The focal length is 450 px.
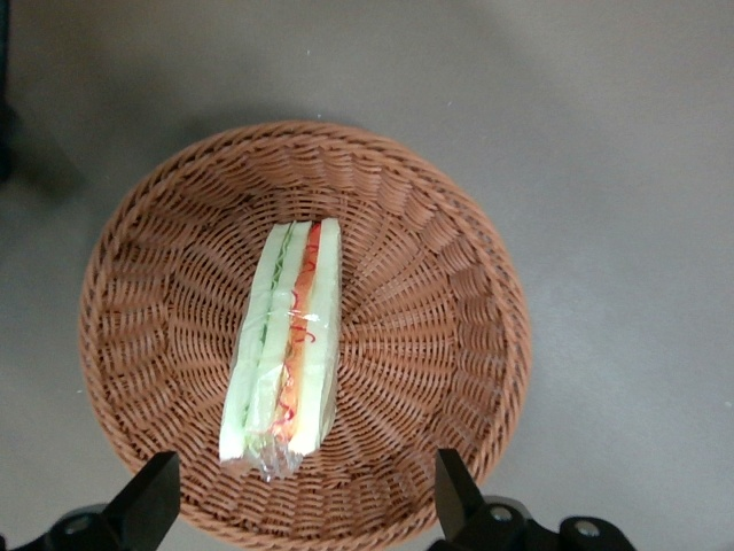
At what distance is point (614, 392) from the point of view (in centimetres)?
33.5

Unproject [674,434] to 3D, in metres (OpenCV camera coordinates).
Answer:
(0.233, 0.117, 0.338)

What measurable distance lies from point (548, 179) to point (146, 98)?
0.294 metres

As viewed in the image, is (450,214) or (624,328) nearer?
(450,214)

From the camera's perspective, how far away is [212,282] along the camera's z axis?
0.326 meters

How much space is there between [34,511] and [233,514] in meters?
0.197

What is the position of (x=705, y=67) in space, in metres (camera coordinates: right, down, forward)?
(0.225, -0.144, 0.298)

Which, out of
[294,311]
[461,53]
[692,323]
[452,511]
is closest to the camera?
[452,511]

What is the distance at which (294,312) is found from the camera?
251 mm

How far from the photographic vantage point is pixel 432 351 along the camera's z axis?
0.322 metres

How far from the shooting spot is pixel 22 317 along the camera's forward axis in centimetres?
35.0

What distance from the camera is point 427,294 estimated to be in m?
0.316

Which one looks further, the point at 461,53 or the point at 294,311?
the point at 461,53

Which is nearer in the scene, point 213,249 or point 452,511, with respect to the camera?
point 452,511

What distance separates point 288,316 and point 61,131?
0.236 m

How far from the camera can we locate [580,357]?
1.091 feet

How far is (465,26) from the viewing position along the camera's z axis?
0.988 feet

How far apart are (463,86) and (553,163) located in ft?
0.271

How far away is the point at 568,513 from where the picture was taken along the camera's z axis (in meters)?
0.353

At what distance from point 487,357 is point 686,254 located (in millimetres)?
166

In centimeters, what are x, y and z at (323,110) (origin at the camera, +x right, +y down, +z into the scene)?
(-3.3, -12.1, 31.4)

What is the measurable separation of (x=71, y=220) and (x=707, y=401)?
49.9 centimetres

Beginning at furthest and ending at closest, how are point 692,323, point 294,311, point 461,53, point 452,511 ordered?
point 692,323
point 461,53
point 294,311
point 452,511
